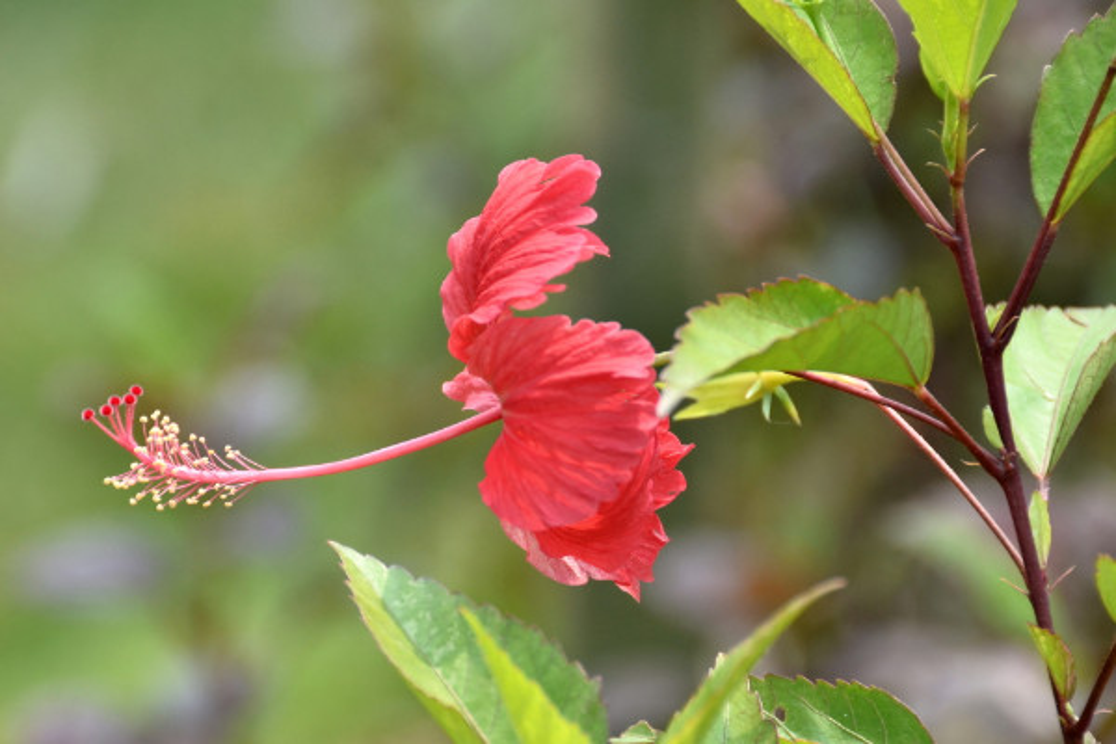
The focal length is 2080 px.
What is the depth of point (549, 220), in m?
0.404
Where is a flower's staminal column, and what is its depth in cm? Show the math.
Location: (216, 471)
Edges: (82, 419), (499, 419)
Size in pixels = 499 - 82 = 417 px
Actual size ≈ 8.9 cm
Distance from the camera = focal length * actual size / size in pixels = 2080 * 8.9 / 417 = 44.4 cm
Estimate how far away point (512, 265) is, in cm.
40.2
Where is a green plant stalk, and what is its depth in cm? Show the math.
Location: (990, 374)
Edges: (962, 106), (1074, 743)
Size in pixels = sqrt((1074 - 962)^2 + (743 - 106)^2) = 647 px
Actual size ≈ 11.7 cm
Distance from the camera = focal length * actual size / size in pixels = 2080 * 11.7 / 647 = 37.6 cm
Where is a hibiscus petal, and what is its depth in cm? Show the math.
Location: (562, 415)
Edges: (547, 527), (575, 324)
Size in pixels = sqrt((575 - 547)^2 + (527 - 324)^2) = 205 px
Actual size ≈ 3.9 cm
Distance from the camera = focal length * actual size / size in pixels = 2080 * 3.9 / 205 = 39.6 cm
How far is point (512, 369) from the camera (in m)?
0.399
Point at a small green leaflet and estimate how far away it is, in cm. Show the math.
Location: (802, 337)
Edges: (676, 346), (930, 330)
Size in pixels = sqrt((930 - 676)^2 + (346 - 330)^2) = 255 px
Actual size ≈ 4.4 cm
Distance from the camera = focal length * actual size / size in pixels = 2080 * 4.4 / 255 = 35.9 cm
